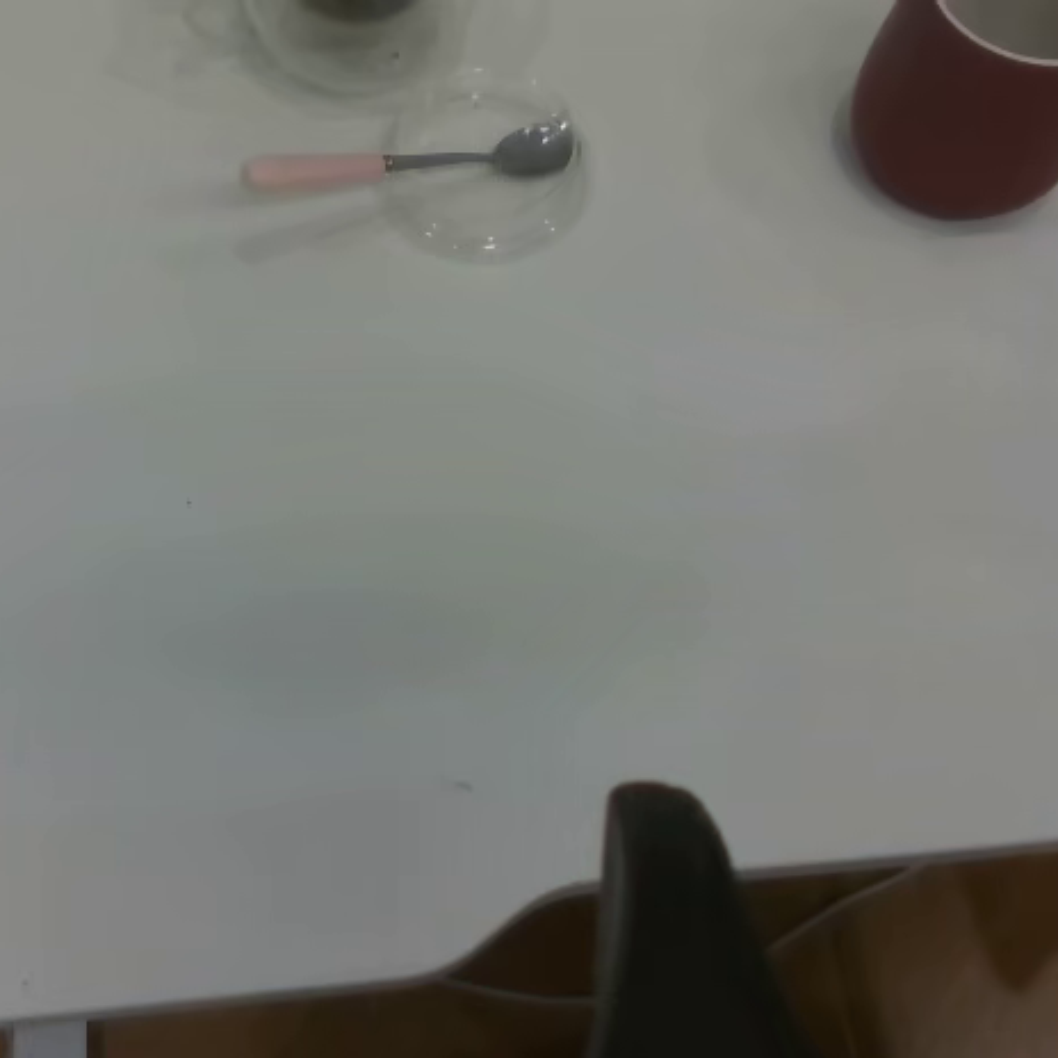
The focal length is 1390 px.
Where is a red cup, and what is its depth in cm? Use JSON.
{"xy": [972, 96], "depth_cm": 51.5}
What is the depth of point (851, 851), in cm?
47.0
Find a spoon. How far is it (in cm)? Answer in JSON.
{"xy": [541, 147], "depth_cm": 58.5}
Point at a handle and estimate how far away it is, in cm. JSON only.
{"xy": [267, 172], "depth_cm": 57.8}
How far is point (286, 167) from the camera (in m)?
0.579
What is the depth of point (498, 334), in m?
0.551
